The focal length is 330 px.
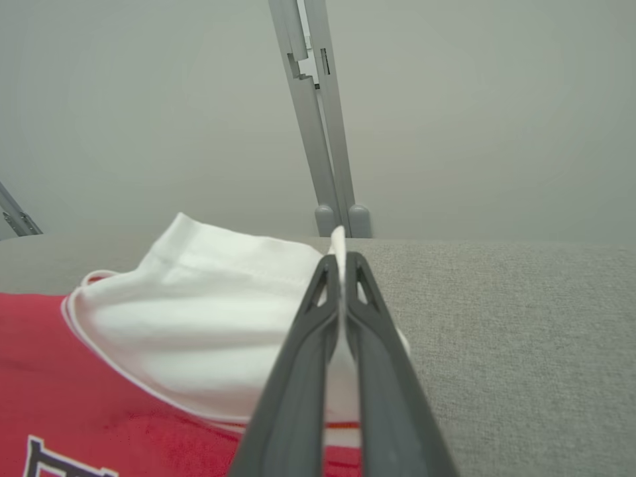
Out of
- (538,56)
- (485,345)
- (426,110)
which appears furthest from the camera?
(426,110)

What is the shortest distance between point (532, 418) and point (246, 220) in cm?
63.6

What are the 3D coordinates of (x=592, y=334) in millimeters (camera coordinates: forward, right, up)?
(184, 163, -57)

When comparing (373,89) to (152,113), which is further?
(152,113)

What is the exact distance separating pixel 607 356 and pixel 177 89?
2.187 ft

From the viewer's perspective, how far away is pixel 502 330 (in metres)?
0.20

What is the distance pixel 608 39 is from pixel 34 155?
1160 mm

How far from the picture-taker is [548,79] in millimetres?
393

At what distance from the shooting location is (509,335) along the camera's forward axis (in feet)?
0.64

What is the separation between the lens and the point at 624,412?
14.8 cm

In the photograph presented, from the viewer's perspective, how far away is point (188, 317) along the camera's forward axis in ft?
0.39

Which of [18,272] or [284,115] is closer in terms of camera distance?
[18,272]

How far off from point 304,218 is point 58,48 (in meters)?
0.57

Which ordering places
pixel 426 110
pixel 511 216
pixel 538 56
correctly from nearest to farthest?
pixel 538 56, pixel 426 110, pixel 511 216

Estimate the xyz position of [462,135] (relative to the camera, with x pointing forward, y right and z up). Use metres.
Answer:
(0.470, 0.212, 0.151)

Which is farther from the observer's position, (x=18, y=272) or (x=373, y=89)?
(x=373, y=89)

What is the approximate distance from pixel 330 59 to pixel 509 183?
328 millimetres

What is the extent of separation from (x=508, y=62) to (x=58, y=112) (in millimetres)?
867

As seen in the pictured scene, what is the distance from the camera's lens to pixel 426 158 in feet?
1.67

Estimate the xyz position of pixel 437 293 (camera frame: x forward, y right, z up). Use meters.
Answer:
(0.235, 0.087, -0.040)

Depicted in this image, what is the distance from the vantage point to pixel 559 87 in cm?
39.4

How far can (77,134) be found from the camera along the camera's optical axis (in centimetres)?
73.6

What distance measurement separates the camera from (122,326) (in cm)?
12.3
